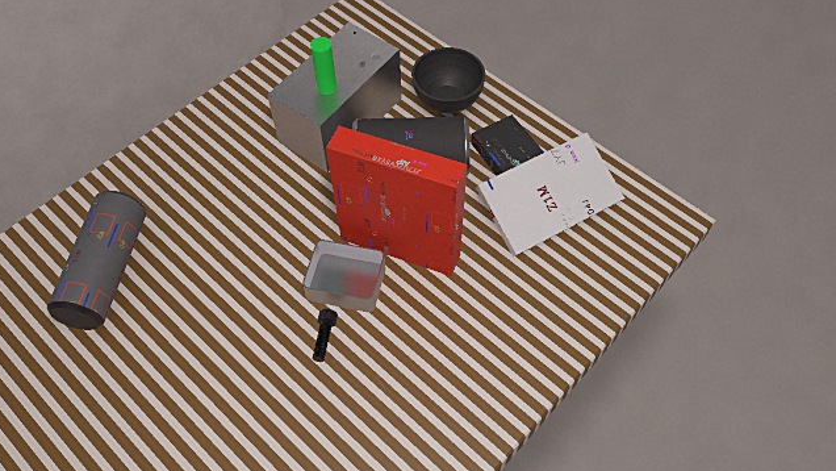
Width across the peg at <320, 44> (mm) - 21 mm
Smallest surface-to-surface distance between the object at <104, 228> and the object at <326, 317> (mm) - 198 mm
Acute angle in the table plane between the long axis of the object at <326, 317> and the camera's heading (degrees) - 9 deg
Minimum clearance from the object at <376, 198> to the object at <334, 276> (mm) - 11 mm
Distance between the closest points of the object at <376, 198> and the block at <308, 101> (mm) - 69 mm
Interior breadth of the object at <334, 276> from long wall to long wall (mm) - 54 mm
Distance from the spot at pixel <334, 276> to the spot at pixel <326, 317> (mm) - 57 mm
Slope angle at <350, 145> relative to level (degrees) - 1 deg
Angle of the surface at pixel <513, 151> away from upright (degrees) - 90 deg
